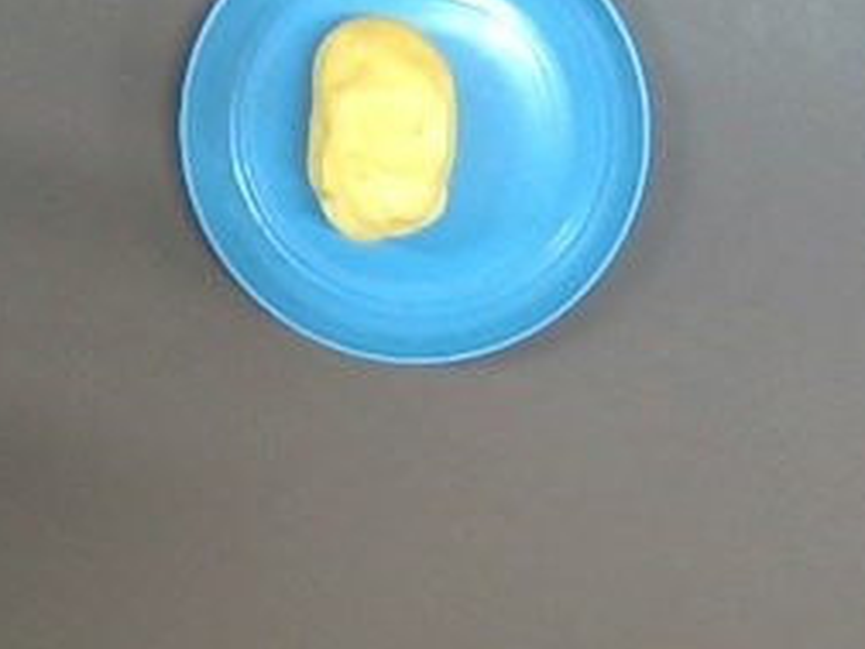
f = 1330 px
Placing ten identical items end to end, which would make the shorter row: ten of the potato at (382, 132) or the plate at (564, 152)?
The potato
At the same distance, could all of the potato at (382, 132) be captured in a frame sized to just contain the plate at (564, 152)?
Yes
